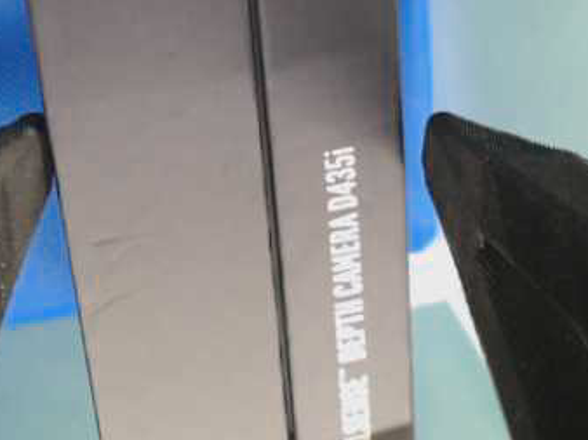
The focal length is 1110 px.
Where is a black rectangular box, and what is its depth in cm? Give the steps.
Pixel: (206, 89)
Endpoints: (43, 99), (399, 84)
Apparent size = √((399 - 43)² + (99 - 84)²) = 356 px
True size ≈ 4.9 cm
Depth = focal length · true size / apparent size = 1110 · 4.9 / 356 = 15.3 cm
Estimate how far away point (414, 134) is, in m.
0.263
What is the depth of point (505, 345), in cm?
13.3
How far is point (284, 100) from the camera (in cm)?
15.1
